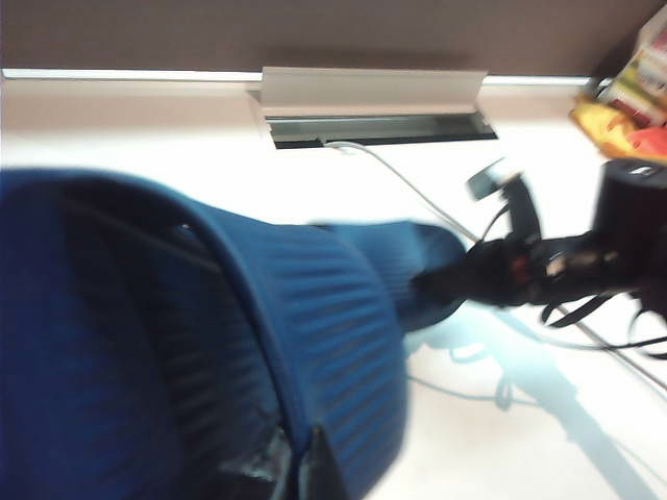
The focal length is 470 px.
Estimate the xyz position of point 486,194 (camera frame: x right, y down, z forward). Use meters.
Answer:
(0.129, -0.051, 0.424)

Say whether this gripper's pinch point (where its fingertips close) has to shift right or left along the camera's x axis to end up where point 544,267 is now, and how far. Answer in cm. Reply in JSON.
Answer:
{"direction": "right", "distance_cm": 17.2}

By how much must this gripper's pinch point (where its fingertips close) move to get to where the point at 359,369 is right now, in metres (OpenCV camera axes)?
(0.013, -0.008, 0.023)

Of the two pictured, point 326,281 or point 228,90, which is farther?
point 228,90

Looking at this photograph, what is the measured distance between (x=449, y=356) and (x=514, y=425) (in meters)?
0.09

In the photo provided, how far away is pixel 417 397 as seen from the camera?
466mm

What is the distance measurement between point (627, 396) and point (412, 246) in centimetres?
32.2

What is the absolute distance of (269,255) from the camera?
0.11 m

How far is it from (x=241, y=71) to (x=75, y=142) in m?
0.24

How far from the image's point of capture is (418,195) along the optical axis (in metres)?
0.64

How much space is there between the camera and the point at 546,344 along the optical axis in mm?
543

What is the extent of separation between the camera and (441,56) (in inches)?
29.67

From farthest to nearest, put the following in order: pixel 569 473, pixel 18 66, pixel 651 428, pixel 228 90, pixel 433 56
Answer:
pixel 433 56 → pixel 228 90 → pixel 18 66 → pixel 651 428 → pixel 569 473

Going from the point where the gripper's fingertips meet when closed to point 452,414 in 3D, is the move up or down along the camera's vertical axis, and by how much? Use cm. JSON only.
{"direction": "down", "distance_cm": 12.2}

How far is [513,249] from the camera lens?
0.39 meters

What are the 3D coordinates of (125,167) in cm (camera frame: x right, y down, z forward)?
(-25.1, -9.8, 55.1)

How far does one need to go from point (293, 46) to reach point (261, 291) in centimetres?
63.6

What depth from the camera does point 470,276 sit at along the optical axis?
39.7 cm

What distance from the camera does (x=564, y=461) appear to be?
18.25 inches

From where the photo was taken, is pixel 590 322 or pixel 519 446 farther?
pixel 590 322

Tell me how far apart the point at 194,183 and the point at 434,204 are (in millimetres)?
308

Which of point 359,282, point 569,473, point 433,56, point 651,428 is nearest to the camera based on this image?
point 359,282

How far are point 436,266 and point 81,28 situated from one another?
0.49 metres

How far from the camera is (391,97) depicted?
2.420ft

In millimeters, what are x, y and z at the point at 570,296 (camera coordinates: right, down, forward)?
(191, 38, 398)

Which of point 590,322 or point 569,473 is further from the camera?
point 590,322

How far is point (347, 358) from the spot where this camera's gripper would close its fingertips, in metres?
0.03
